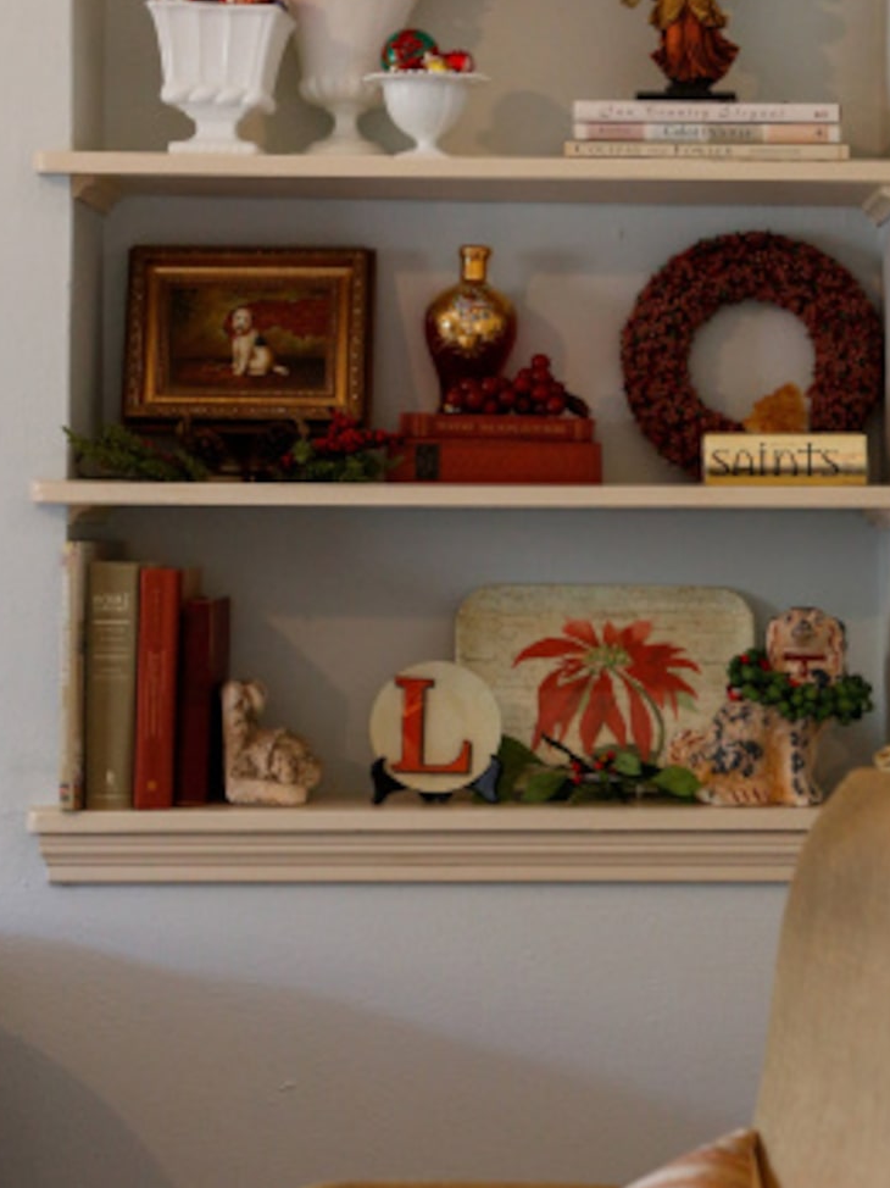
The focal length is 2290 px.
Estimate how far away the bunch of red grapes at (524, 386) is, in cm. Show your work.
Endpoints: (442, 404), (588, 407)
True size ~ 17.4 cm
Apparent size = sqrt((588 - 442)**2 + (407 - 404)**2) = 146 px
Distance = focal length * true size / apparent size = 2290 * 17.4 / 146 = 272.9 cm
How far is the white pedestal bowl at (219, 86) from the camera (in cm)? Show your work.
Endpoints: (219, 2), (219, 155)
True size ~ 17.7 cm
Apparent size = 155 - 2 = 153 px
Distance = focal length * true size / apparent size = 2290 * 17.7 / 153 = 264.9 cm
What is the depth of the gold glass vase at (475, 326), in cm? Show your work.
Endpoints: (463, 245), (492, 379)
True size ~ 16.3 cm
Apparent size = sqrt((492 - 463)**2 + (379 - 245)**2) = 137 px
Distance = focal length * true size / apparent size = 2290 * 16.3 / 137 = 272.5 cm
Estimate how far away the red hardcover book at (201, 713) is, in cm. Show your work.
Endpoints: (207, 596), (197, 805)
True size ~ 24.5 cm
Apparent size = sqrt((207 - 197)**2 + (805 - 596)**2) = 209 px
Distance = focal length * true size / apparent size = 2290 * 24.5 / 209 = 268.4 cm
